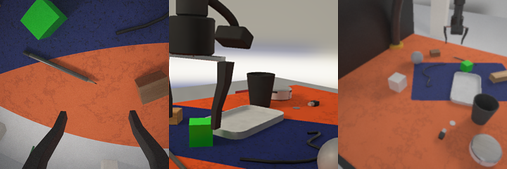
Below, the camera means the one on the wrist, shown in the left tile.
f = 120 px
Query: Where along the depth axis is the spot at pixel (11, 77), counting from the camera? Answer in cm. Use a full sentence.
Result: The distance from the camera to the spot at pixel (11, 77) comes out to 22.4 centimetres.
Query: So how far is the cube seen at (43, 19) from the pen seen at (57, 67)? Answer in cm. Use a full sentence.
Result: The direct distance between the cube seen at (43, 19) and the pen seen at (57, 67) works out to 8.6 centimetres.
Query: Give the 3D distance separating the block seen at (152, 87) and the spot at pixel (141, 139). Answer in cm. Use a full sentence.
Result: Measured in 3D, the distance from the block seen at (152, 87) to the spot at pixel (141, 139) is 10.7 centimetres.
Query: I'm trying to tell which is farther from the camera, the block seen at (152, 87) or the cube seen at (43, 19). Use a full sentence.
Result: In this photo, of the block seen at (152, 87) and the cube seen at (43, 19), the more distant one is the block.
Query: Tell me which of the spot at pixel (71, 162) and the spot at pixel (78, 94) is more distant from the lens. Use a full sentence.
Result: Of the spot at pixel (71, 162) and the spot at pixel (78, 94), the one with the larger depth is the spot at pixel (71, 162).
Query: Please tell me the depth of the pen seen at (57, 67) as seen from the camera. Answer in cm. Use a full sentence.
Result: Relative to the camera, the pen seen at (57, 67) sits at a depth of 19.3 centimetres.
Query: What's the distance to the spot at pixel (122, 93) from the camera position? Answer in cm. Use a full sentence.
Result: Looking through the camera, the spot at pixel (122, 93) is about 21.4 centimetres away.
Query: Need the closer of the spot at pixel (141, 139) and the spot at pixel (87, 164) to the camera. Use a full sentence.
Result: In the comparison between the spot at pixel (141, 139) and the spot at pixel (87, 164), the closer to the camera is the spot at pixel (141, 139).
